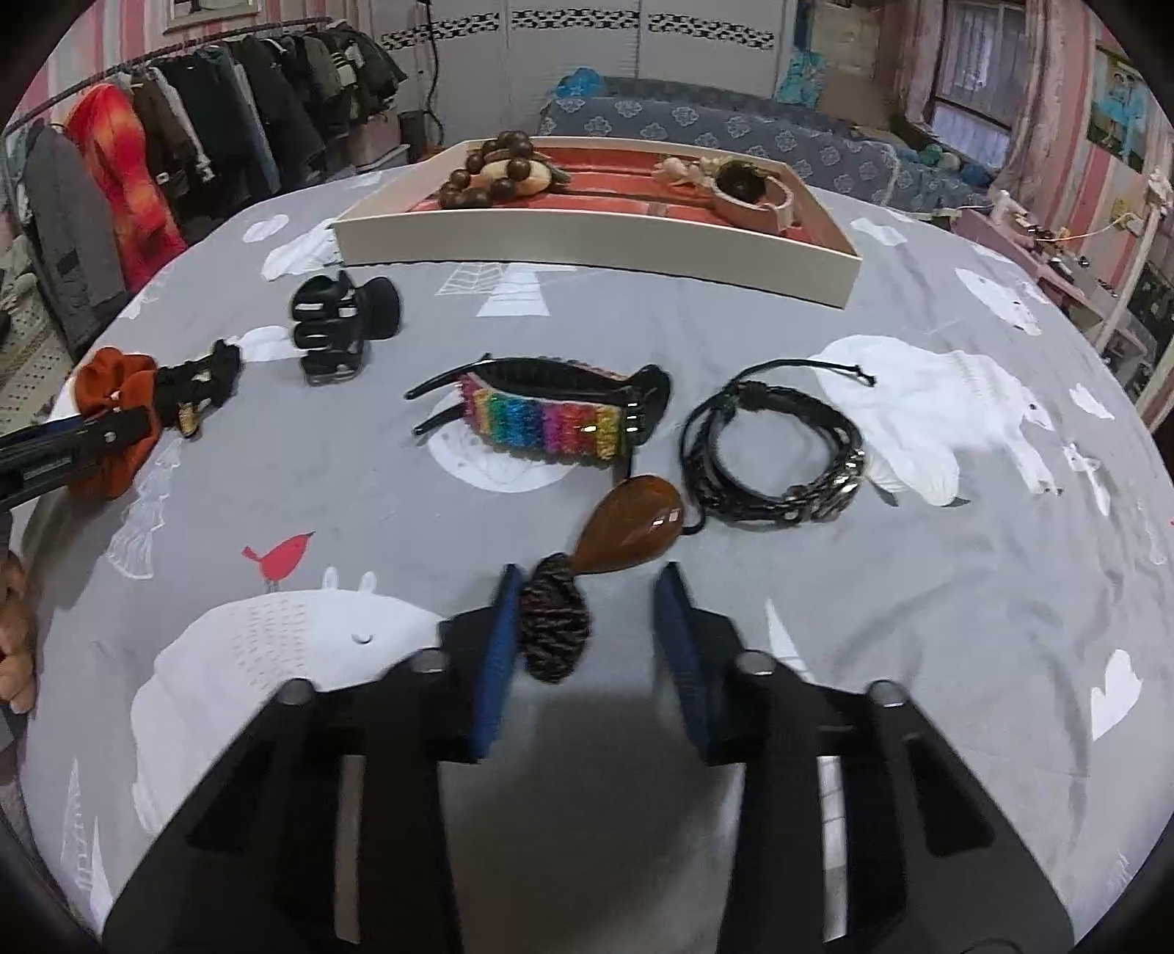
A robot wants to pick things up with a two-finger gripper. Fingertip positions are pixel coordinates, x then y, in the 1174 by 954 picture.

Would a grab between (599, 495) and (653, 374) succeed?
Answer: Yes

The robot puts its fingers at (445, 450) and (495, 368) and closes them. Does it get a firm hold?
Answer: Yes

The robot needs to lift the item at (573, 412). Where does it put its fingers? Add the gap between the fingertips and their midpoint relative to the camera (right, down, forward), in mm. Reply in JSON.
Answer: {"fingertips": [[469, 499], [542, 350]], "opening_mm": 76, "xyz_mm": [-27, -19, 160]}

